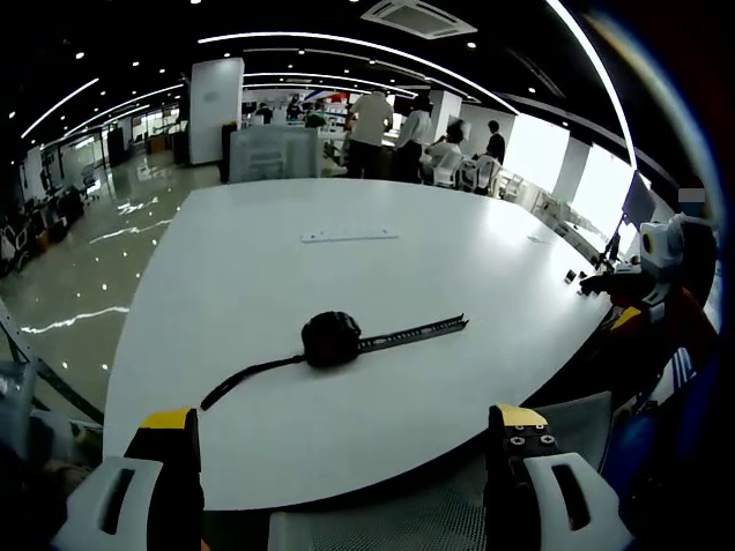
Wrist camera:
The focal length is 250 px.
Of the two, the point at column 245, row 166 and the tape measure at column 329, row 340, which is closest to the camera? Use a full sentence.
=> Between the point at column 245, row 166 and the tape measure at column 329, row 340, the lens is nearest to the tape measure at column 329, row 340.
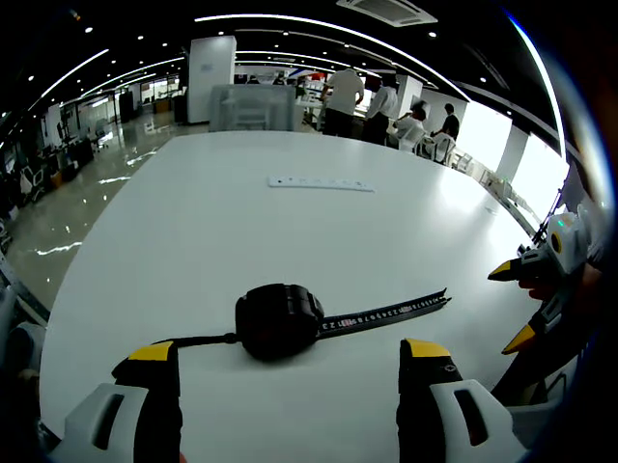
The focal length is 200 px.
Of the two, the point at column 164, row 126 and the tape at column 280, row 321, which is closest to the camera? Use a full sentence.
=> Between the point at column 164, row 126 and the tape at column 280, row 321, the lens is nearest to the tape at column 280, row 321.
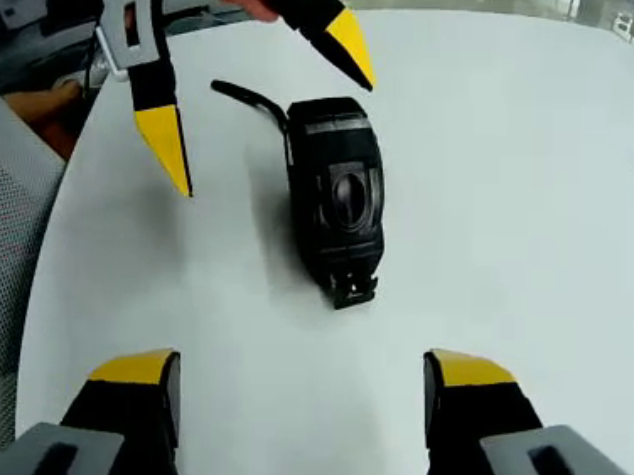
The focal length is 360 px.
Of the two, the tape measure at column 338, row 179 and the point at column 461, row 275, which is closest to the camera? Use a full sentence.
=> Between the tape measure at column 338, row 179 and the point at column 461, row 275, the lens is nearest to the tape measure at column 338, row 179.
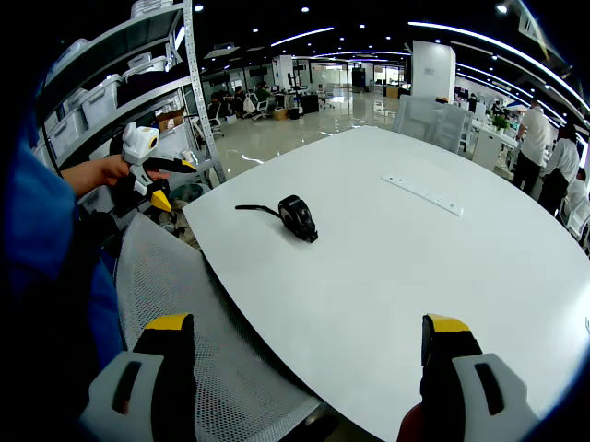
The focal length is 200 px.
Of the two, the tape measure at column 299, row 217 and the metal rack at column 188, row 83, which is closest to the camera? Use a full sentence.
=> Between the tape measure at column 299, row 217 and the metal rack at column 188, row 83, the lens is nearest to the tape measure.
